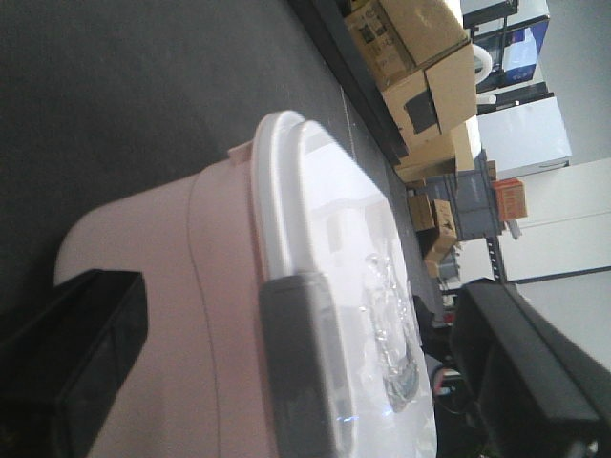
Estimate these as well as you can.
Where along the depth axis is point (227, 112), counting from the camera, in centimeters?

It's about 52.9 centimeters away.

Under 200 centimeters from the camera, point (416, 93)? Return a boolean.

True

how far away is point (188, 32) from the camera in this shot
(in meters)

0.485 meters.

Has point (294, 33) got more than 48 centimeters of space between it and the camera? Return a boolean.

True

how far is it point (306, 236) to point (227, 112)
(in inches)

That's roughly 14.4 inches.

